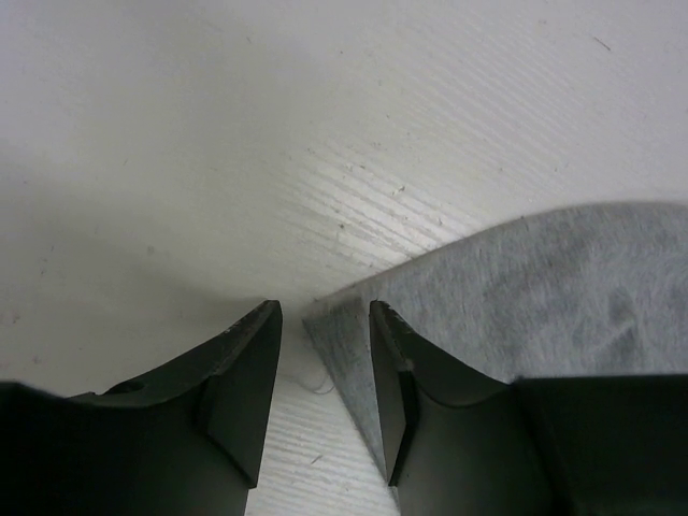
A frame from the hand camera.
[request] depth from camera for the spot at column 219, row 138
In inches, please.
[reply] 5.7 inches
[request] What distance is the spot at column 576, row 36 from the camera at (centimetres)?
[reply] 17.8 centimetres
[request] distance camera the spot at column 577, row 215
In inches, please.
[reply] 7.2 inches
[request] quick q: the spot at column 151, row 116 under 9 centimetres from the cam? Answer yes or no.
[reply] No
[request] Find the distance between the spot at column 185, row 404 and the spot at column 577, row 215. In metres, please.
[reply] 0.182 metres
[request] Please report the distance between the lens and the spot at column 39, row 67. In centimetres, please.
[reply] 12.9 centimetres
